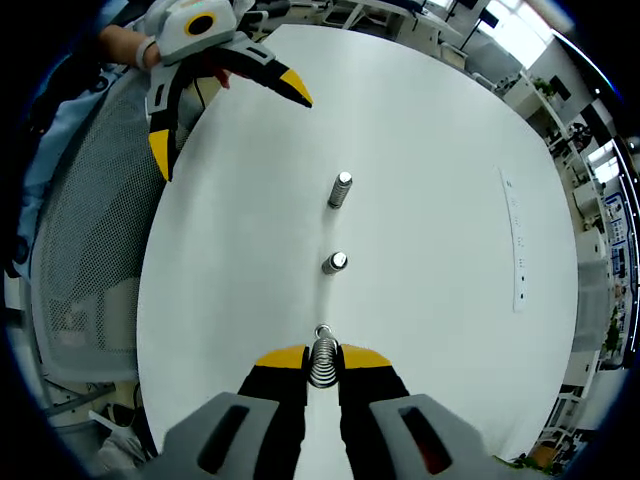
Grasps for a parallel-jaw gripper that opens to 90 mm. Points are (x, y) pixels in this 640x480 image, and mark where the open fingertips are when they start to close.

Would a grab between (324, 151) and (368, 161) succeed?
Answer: No

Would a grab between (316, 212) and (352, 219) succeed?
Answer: No

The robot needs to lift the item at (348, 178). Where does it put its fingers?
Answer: [[322, 186], [356, 199]]

